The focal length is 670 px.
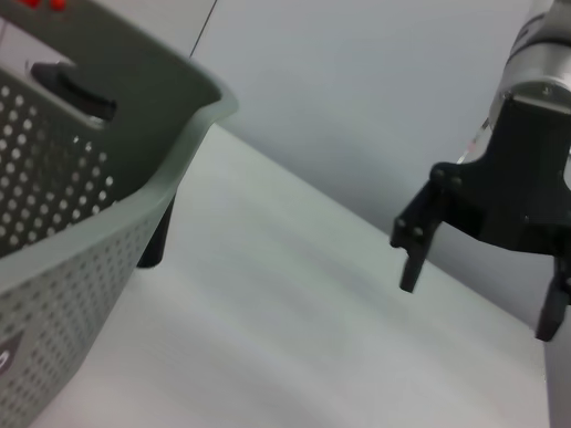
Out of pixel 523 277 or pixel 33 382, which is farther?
pixel 523 277

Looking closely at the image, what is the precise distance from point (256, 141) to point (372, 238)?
21.7 cm

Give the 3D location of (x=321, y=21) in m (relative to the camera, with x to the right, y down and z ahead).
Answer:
(0.045, -0.242, 0.855)

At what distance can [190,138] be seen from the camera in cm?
28.6

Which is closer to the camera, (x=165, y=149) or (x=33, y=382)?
(x=33, y=382)

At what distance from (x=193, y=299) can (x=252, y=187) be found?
285 mm

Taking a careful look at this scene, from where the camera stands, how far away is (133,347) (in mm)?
438

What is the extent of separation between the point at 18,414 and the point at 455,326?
53.2 cm

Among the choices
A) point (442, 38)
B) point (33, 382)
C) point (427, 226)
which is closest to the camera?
point (33, 382)

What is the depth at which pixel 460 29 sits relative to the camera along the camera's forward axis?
0.818m

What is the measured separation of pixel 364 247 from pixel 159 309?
1.189ft

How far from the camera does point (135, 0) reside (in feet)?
2.740

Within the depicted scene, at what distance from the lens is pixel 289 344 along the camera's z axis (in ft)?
1.752

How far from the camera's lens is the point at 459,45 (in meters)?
0.824

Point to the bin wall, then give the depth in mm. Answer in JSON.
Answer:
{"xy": [71, 212], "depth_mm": 395}

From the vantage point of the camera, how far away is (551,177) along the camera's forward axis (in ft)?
1.305

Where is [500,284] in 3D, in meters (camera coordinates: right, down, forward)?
(0.282, 0.093, 0.890)

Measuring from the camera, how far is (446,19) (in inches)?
32.25
